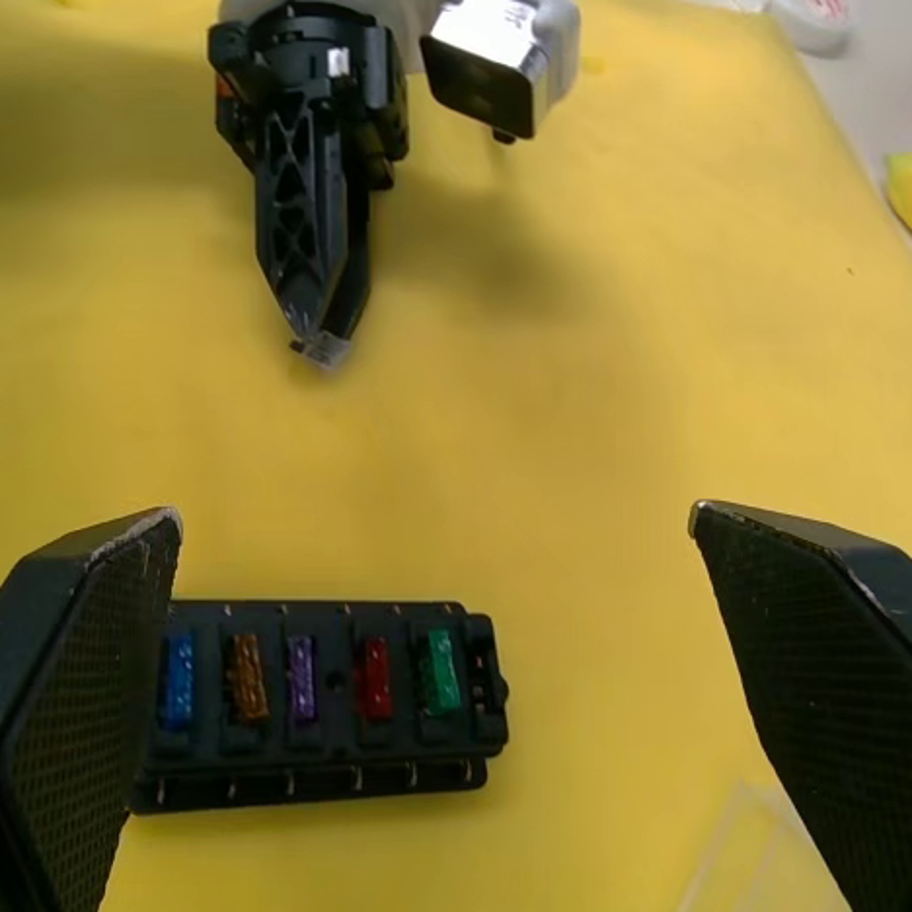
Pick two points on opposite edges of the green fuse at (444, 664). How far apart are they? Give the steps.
Real span ~ 2.0 cm
Edge pixels: (444, 630), (444, 712)
Span in the image = 712 - 630 = 82 px
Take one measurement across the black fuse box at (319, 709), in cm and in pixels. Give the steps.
Real span ~ 4.7 cm
Edge pixels: (319, 603), (319, 799)
Span in the image = 799 - 603 = 196 px
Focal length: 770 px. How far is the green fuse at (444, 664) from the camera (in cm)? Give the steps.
Distance from the camera = focal length * real span / span in the image = 770 * 2.0 / 82 = 18.8 cm
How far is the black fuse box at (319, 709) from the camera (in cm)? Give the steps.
Distance from the camera = focal length * real span / span in the image = 770 * 4.7 / 196 = 18.5 cm
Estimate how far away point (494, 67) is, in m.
0.24
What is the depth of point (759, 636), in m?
0.09
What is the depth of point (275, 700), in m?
0.18
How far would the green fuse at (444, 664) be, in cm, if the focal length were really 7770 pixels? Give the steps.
Distance from the camera = focal length * real span / span in the image = 7770 * 2.0 / 82 = 189.5 cm
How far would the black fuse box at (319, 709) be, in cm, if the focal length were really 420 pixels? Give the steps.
Distance from the camera = focal length * real span / span in the image = 420 * 4.7 / 196 = 10.1 cm
